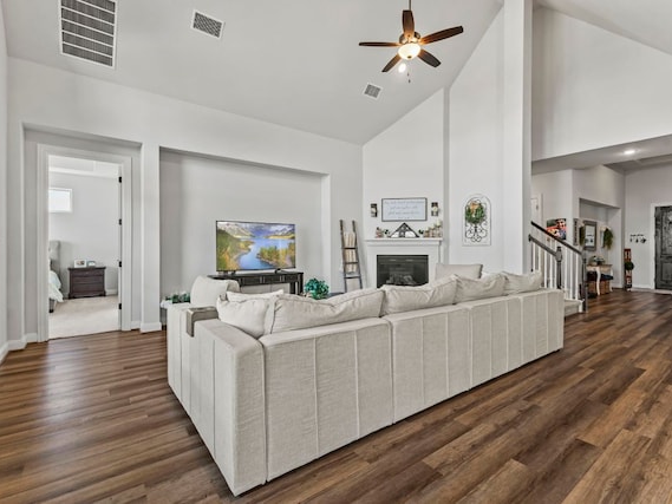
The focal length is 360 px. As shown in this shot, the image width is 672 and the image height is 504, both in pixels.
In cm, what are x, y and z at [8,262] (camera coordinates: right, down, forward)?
(-370, 12, 409)

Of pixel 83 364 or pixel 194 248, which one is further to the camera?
pixel 194 248

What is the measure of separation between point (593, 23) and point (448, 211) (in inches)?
140

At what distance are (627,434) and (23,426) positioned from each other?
3.75 meters

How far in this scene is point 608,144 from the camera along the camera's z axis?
5.55 meters

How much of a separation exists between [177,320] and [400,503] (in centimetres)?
190

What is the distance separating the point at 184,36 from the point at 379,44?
7.67ft

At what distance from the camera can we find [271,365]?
1.72 m

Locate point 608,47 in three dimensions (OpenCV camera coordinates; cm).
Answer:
(426, -319, 556)

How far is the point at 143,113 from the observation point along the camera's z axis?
484 cm

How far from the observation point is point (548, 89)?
6.25m

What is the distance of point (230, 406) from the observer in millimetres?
1628

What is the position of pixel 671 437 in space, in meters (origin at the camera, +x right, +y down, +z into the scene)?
(1.98, 1.09, 2.10)

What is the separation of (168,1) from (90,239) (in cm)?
666

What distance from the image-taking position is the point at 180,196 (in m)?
5.50

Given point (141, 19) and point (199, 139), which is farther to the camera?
point (199, 139)

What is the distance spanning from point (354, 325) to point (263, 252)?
13.7 feet

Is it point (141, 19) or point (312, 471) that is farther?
point (141, 19)

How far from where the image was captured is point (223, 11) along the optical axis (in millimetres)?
4183

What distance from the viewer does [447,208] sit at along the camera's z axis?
683 centimetres

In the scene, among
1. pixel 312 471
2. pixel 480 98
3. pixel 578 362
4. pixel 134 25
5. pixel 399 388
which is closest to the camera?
pixel 312 471

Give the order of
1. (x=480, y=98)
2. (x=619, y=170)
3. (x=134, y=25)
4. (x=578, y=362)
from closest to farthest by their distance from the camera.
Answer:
(x=578, y=362), (x=134, y=25), (x=480, y=98), (x=619, y=170)

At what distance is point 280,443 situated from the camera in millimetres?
1759
